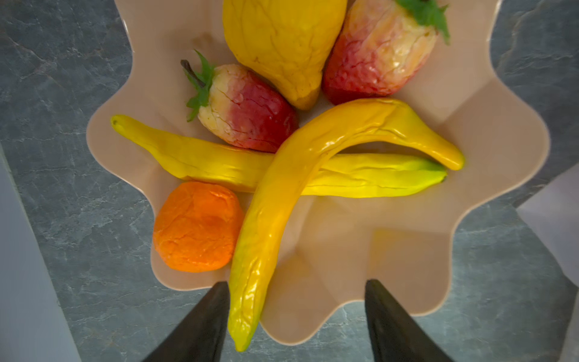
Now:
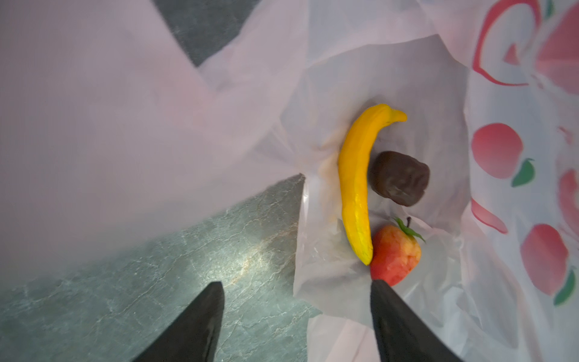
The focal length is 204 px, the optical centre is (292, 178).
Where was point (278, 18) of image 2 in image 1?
out of view
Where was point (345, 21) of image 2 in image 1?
out of view
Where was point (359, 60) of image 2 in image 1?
out of view
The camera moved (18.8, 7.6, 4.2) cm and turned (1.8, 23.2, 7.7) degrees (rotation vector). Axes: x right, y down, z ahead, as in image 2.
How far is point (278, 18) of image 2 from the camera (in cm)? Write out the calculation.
In image 1: out of view, so can't triangulate
Depth ≈ 19.7 cm
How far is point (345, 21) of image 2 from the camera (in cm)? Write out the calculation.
In image 1: out of view, so can't triangulate
Depth ≈ 21.7 cm
